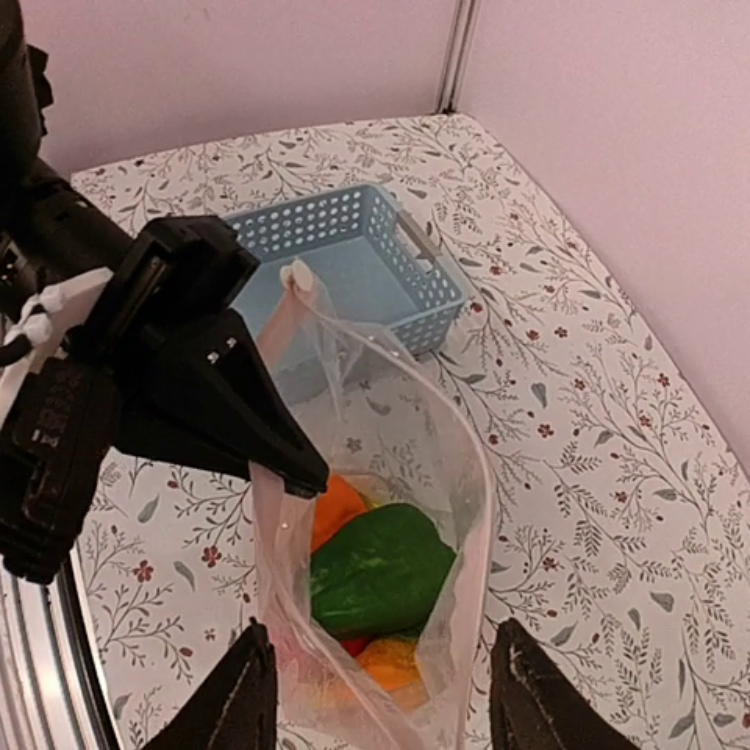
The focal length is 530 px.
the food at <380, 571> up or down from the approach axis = down
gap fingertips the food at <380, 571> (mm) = 208
